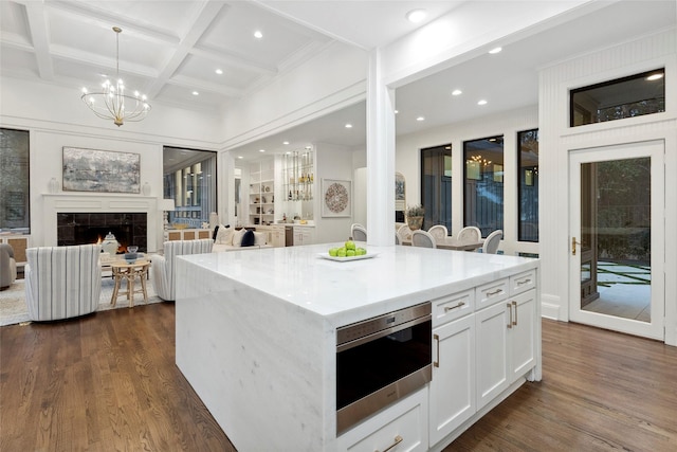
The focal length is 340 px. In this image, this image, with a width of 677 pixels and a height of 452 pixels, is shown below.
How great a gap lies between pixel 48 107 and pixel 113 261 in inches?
191

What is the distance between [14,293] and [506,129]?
324 inches

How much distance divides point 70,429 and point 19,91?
7900mm

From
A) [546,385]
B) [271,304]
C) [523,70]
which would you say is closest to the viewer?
[271,304]

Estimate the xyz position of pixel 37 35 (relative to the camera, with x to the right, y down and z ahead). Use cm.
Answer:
(-451, -285, 513)

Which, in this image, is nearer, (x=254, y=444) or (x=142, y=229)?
(x=254, y=444)

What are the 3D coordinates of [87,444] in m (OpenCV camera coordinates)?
(-1.36, 1.18, 1.85)

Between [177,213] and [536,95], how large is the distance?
8641mm

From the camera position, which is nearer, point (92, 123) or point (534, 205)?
point (534, 205)

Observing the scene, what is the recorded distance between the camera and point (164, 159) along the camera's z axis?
880 cm

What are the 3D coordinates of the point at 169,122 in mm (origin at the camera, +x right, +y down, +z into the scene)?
(-4218, -2592, 8555)

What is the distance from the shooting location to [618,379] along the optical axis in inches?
99.6

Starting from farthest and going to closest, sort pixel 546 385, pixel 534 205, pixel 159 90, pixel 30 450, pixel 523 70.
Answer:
pixel 159 90 → pixel 534 205 → pixel 523 70 → pixel 546 385 → pixel 30 450

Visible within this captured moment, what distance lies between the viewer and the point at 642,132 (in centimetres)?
340

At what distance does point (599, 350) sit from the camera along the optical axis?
3070mm

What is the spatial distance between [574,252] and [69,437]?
4734 millimetres

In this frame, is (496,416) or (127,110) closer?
(496,416)

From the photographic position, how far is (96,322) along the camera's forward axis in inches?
154

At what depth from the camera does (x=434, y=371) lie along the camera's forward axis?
165 cm

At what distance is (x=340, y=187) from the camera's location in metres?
8.62

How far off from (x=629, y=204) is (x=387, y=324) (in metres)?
3.58

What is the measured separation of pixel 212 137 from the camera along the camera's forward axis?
913 cm

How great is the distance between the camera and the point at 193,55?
5895 mm
